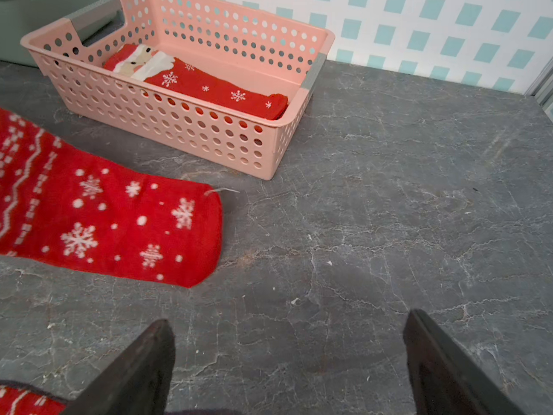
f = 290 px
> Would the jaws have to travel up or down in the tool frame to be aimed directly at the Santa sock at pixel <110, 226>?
Down.
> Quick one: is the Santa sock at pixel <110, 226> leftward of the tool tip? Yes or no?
Yes.
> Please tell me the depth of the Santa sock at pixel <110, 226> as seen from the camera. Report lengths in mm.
~251 millimetres.
